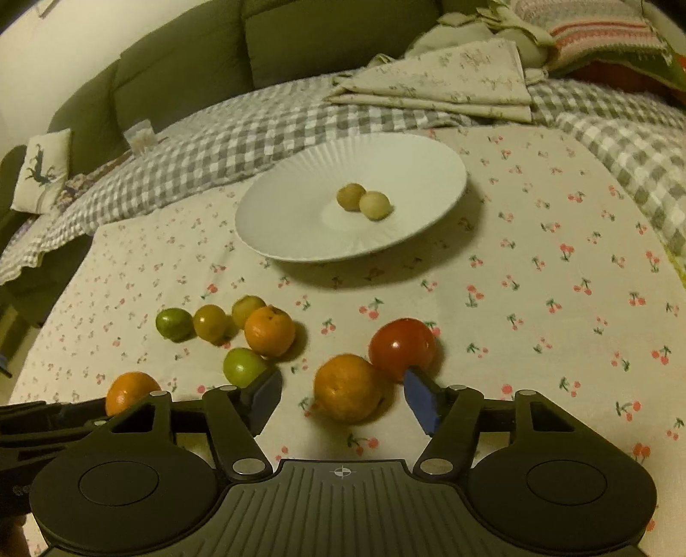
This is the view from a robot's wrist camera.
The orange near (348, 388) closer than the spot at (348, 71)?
Yes

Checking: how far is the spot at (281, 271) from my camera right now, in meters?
Approx. 0.273 meters

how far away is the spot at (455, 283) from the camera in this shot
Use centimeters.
Approx. 21.6 centimeters

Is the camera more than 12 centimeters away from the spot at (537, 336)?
Yes

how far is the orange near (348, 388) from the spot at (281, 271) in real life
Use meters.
Approx. 0.146 meters

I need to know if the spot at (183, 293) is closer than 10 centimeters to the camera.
No

